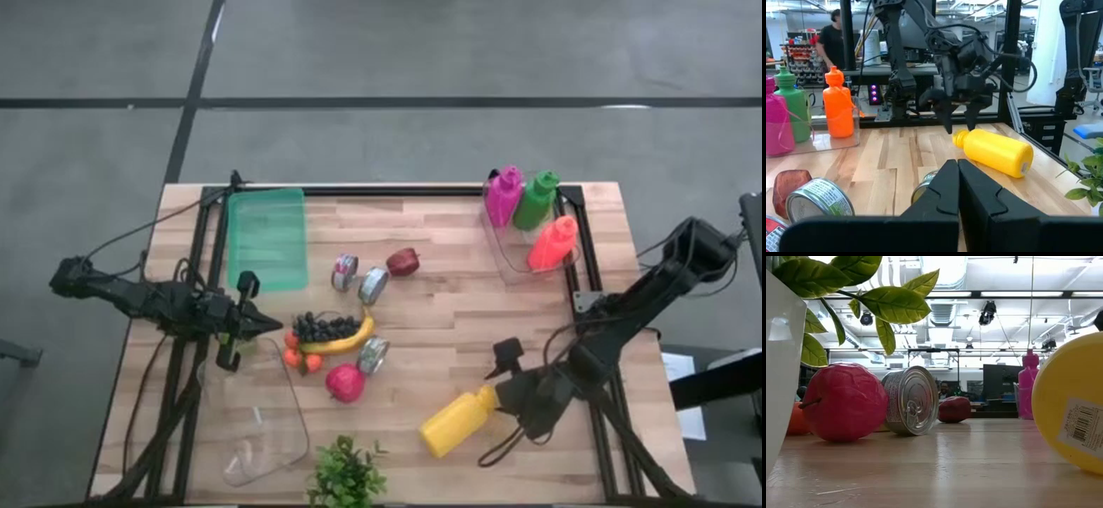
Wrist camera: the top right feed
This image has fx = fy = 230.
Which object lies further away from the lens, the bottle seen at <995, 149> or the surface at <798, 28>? The surface at <798, 28>
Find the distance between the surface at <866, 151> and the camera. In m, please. 0.578 m
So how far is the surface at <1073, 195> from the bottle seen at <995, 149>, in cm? 17.0 cm
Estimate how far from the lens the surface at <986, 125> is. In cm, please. 76.8 cm
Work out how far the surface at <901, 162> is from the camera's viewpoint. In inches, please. 20.3 in
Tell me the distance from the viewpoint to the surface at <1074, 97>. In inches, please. 31.8 in
